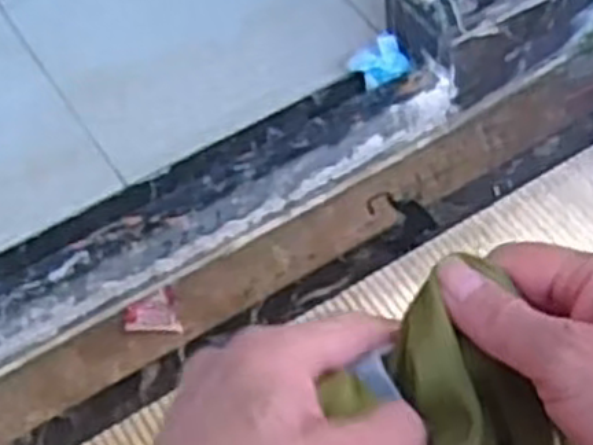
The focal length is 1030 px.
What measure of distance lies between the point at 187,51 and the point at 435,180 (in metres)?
0.304

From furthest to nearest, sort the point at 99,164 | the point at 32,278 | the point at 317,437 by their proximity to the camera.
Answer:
the point at 99,164 > the point at 32,278 > the point at 317,437

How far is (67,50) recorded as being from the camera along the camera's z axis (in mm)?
1092

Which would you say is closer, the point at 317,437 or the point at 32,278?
the point at 317,437

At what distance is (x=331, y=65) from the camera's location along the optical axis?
1.033 m

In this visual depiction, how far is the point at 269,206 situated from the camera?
0.909 metres

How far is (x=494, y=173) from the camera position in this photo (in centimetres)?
93.4

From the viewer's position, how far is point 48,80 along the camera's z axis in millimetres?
1062

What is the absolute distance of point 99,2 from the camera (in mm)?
1144

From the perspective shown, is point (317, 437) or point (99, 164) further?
point (99, 164)

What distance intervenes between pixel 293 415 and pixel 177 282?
605 mm

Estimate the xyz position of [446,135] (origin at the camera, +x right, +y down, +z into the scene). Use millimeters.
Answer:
(143, -82, 974)

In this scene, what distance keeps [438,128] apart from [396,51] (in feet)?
0.272

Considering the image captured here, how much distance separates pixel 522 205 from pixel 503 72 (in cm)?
15.1

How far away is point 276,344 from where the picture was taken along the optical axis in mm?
316

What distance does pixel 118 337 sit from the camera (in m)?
0.858

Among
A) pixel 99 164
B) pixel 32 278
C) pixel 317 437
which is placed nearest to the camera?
pixel 317 437

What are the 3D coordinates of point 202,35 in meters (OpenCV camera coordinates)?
(-0.095, -0.192, 1.090)

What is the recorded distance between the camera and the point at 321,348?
1.080ft

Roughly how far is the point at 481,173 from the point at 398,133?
84 mm

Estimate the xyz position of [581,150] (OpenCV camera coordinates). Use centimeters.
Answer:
(26.2, -6.6, 93.3)

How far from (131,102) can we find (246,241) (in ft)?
0.675
